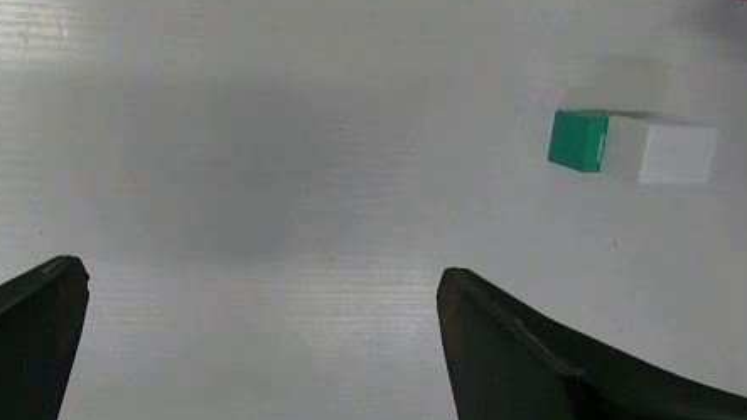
In the left-right direction, the teal-green cube is displaced from the claw by 16.3cm to the right.
The left/right gap between the gripper fingers and the white block at pixel (650,147) measures 18.4cm to the right.
The forward distance from the fingertips along the tool axis to the teal-green cube is 17.5cm.
In the gripper's forward direction, the gap from the tips to the white block at pixel (650,147) measures 14.6cm.
